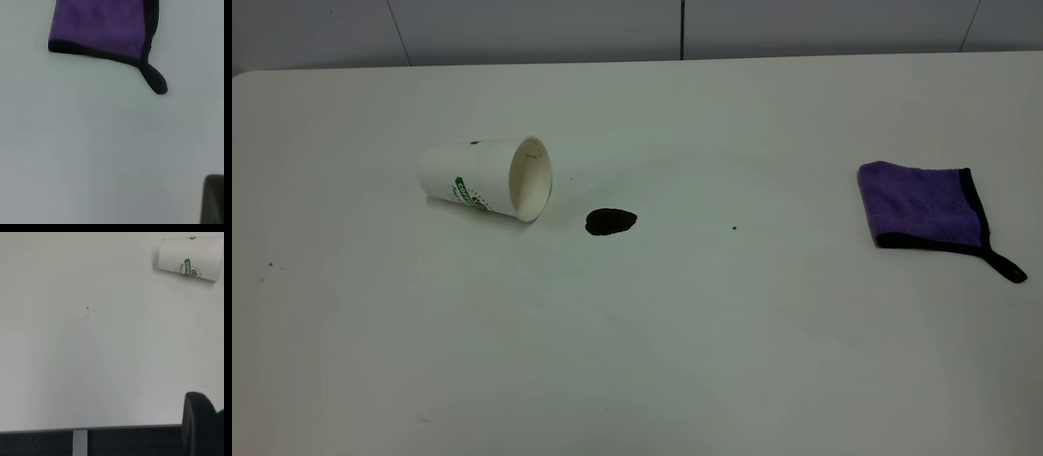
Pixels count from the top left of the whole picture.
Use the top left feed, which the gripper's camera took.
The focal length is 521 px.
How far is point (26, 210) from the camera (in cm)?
47.1
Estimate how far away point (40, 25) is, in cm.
59.2
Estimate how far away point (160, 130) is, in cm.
51.8
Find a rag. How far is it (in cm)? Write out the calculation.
Position in the image: (104, 16)
Opposite edges: (52, 19), (153, 37)
Span in the image = sqrt((153 - 52)**2 + (37 - 19)**2) = 103 px
Real span ~ 11.2 cm
Distance = focal length * real span / span in the image = 521 * 11.2 / 103 = 56.7 cm
